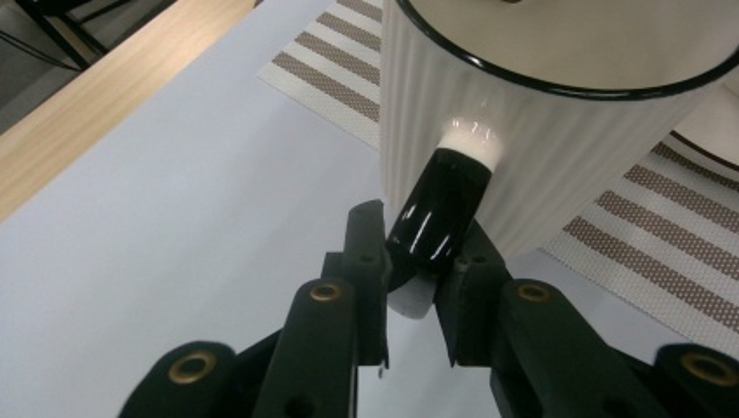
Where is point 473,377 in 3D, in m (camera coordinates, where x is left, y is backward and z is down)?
(-0.045, -0.164, 0.073)

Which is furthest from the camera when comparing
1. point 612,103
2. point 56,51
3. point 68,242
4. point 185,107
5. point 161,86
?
point 56,51

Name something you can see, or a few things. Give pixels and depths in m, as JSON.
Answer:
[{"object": "ribbed wall", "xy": [558, 122], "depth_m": 0.066}]

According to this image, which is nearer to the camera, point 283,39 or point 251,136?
point 251,136

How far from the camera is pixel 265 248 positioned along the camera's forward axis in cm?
19.9

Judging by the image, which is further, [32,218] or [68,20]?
[68,20]

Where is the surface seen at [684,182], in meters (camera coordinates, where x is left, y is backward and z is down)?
(-0.160, -0.190, -0.014)

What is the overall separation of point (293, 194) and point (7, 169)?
212 mm

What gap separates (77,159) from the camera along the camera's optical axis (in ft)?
0.772

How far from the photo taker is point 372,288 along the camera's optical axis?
6.7 cm

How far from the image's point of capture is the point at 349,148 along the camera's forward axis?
21.9 cm

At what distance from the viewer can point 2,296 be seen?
0.660 feet

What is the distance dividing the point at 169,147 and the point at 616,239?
25.4 cm

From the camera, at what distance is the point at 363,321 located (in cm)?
6.8

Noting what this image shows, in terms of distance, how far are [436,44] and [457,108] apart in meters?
0.013

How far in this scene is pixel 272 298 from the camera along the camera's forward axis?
0.615 feet

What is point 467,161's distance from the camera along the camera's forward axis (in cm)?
7.2

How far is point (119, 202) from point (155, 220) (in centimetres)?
2.8
